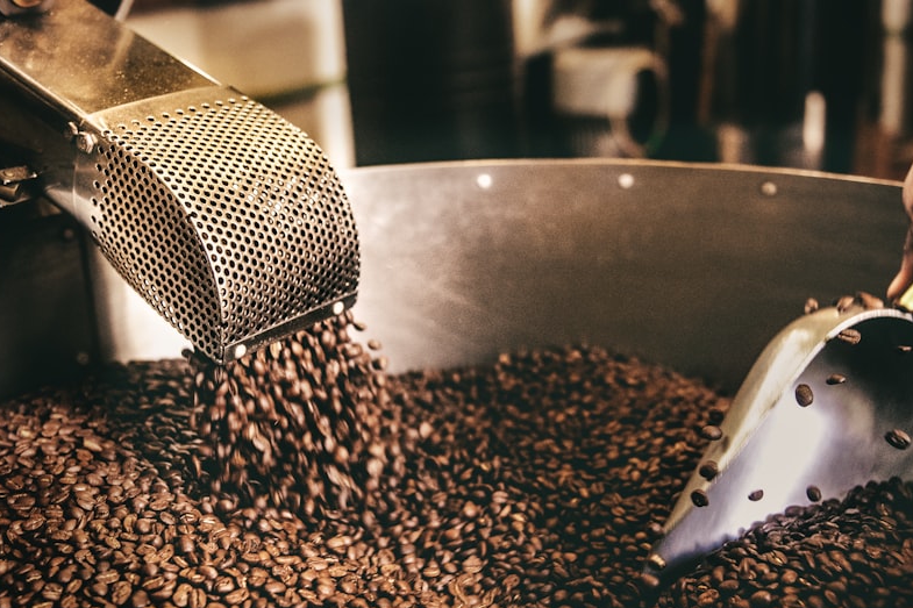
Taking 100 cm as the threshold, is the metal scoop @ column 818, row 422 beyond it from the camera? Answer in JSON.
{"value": false}
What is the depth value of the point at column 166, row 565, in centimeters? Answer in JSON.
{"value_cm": 79.4}
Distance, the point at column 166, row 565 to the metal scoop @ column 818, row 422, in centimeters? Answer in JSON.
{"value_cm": 36.1}
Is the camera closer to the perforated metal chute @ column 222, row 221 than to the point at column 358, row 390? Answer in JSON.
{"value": true}
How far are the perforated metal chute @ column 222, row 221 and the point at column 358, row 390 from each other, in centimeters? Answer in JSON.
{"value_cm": 16.6}
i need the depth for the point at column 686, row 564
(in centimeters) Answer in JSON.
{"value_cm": 83.0}
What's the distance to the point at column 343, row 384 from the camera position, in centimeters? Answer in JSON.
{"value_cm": 91.6}
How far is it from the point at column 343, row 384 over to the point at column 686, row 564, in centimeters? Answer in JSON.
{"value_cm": 23.6}
